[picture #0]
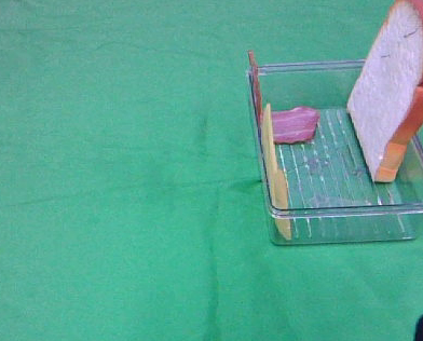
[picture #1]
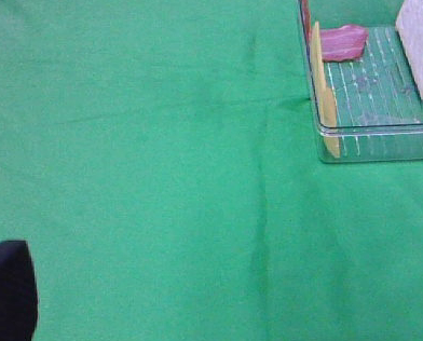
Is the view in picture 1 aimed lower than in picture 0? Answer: yes
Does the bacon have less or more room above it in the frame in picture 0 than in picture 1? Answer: more
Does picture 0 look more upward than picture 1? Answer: yes
